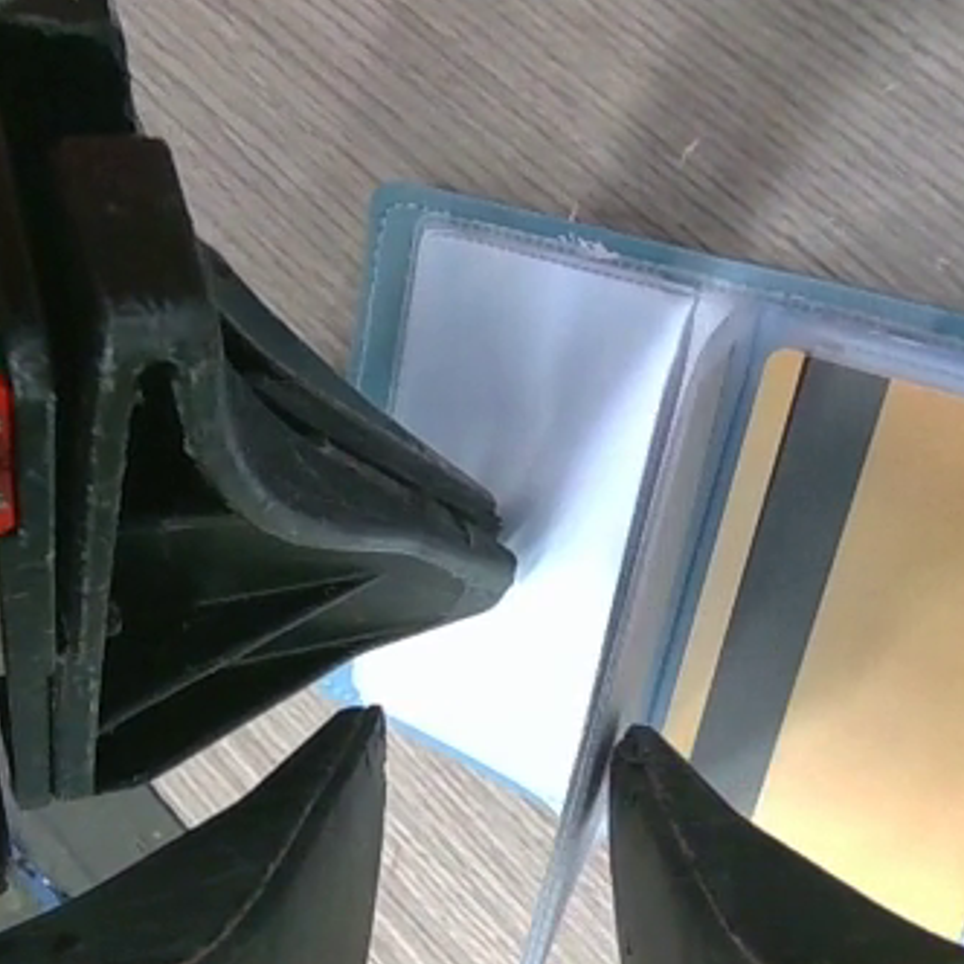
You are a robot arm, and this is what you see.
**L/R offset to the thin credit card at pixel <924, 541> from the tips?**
Right 6.3cm

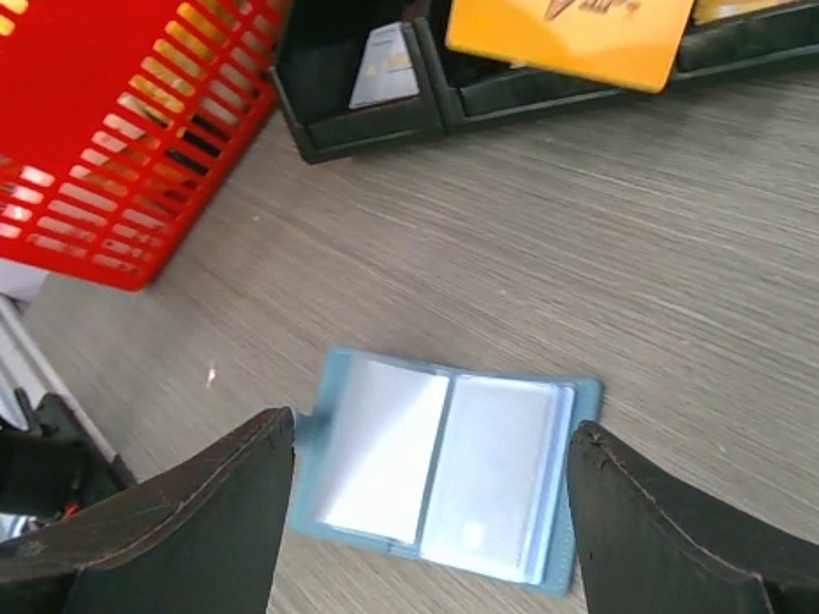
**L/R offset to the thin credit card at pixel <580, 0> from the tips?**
Right 5.2cm

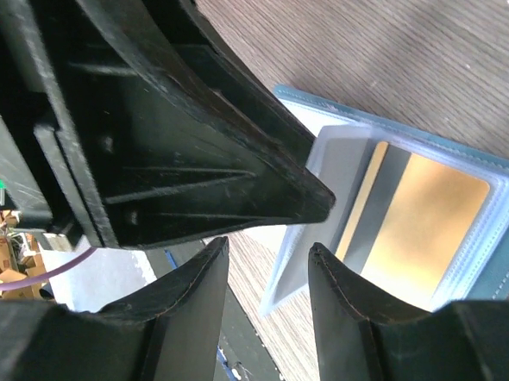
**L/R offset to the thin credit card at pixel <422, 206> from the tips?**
Right 7.1cm

